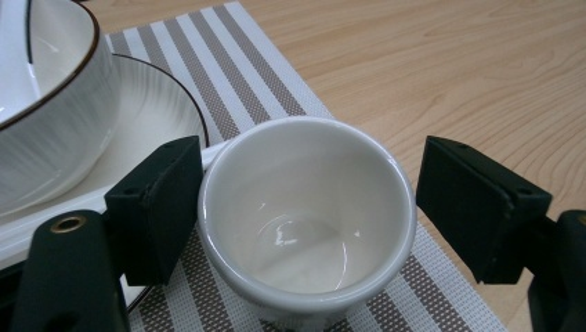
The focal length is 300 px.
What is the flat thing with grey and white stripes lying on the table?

A placemat

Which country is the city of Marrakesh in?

Morocco

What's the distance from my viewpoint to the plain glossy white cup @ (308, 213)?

0.13 m.

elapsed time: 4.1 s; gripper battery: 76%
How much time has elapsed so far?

4.1 s

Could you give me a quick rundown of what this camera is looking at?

A plain white cup sits between two dark gripper fingers, on a striped grey and white placemat. To the left are a ribbed white bowl and a plate, both with dark rims. Everything rests on a light wood-grain table.

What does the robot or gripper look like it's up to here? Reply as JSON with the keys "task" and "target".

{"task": "apparently positioning to grasp or release a cup", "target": "plain white cup"}

